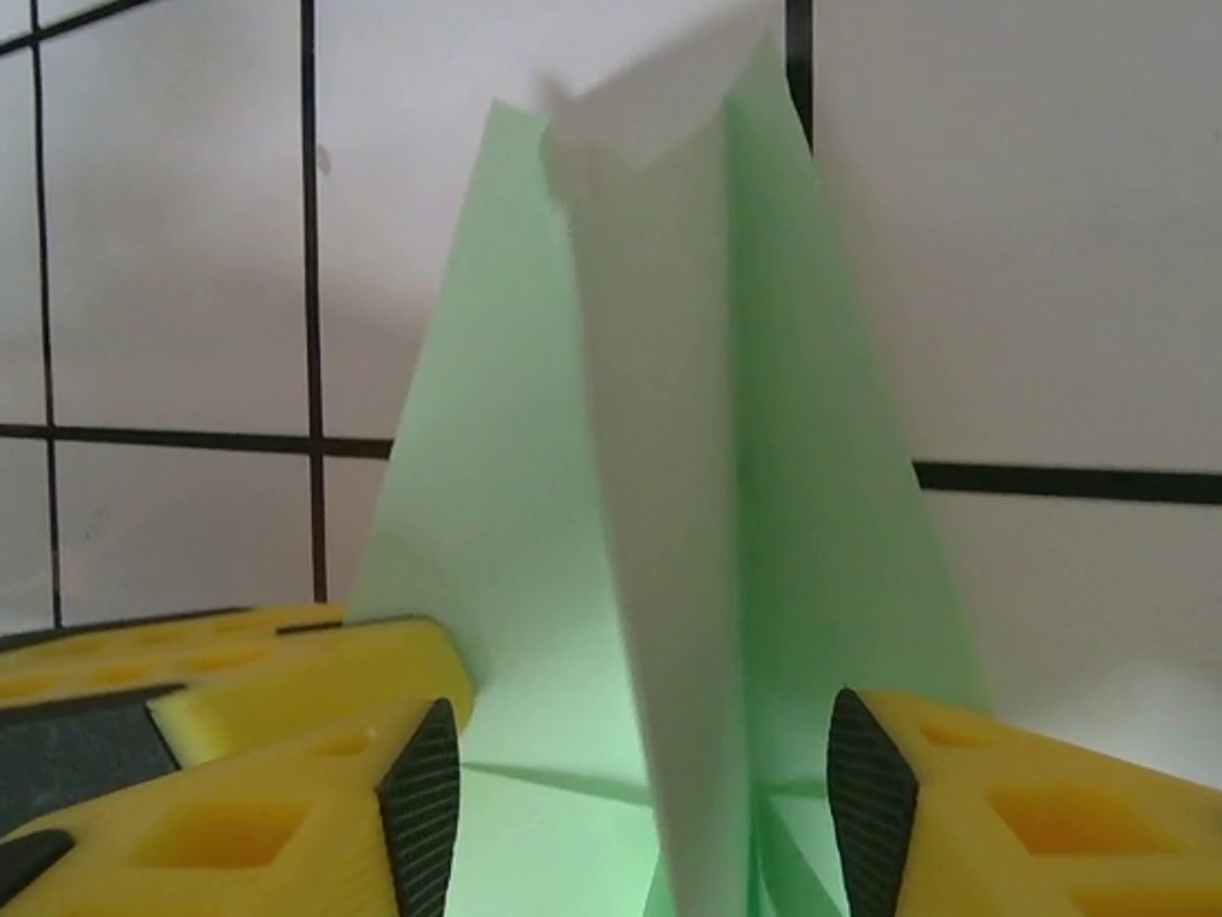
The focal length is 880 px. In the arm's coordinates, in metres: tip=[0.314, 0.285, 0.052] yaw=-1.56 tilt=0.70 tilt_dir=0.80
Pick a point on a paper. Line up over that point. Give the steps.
Paper: at (710, 551)
Going straight down, the gripper lands at: (779, 654)
Gap right in the picture ≈ -0.008 m
Gap up in the picture ≈ 0.015 m
Picture right, in the arm's axes = (cos(yaw), sin(yaw)) = (cos(-1.56), sin(-1.56)) = (0.011, -1.000)
Picture up, in the arm's axes = (-sin(yaw), cos(yaw)) = (1.000, 0.011)
Move = gap right × picture right + gap up × picture up = -0.008 × (0.011, -1.000) + 0.015 × (1.000, 0.011) = (0.015, 0.008) m
New position = tip + move = (0.314, 0.285) + (0.015, 0.008) = (0.329, 0.293) m
Distance to move = √(0.015² + 0.008²) = 0.017 m
Already lined up (within 0.02 m)? 0.017 < 0.02, so yes
